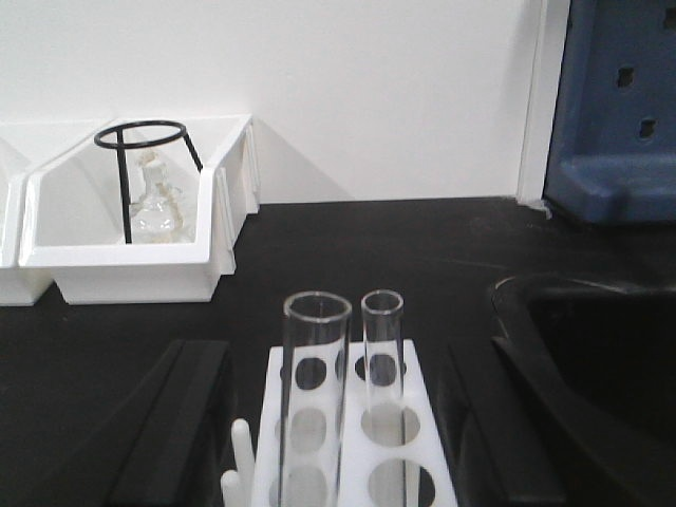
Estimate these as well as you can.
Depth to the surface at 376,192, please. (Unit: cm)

The surface at 376,192 sits about 64.0 cm away.

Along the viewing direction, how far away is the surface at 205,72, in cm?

Somewhere near 58.0 cm.

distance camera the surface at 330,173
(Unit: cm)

Estimated at 63.0 cm.

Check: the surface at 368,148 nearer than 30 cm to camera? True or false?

False

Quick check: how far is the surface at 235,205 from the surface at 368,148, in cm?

The distance is about 17.6 cm.

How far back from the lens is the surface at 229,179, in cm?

Maybe 50.6 cm.

